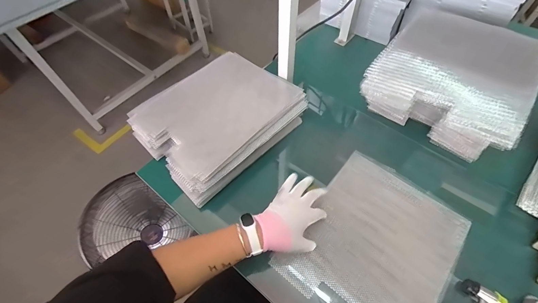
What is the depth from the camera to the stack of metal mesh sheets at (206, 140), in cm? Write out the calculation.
Edges: (184, 193), (301, 88)
Physical size across the line of sight ≈ 40.6 cm
Size in pixels = √((301 − 184)² + (193 − 88)²) = 157 px
Focal length ≈ 260 px
Distance = focal length × physical size ÷ size in pixels = 260 × 40.6 ÷ 157 = 67.2 cm
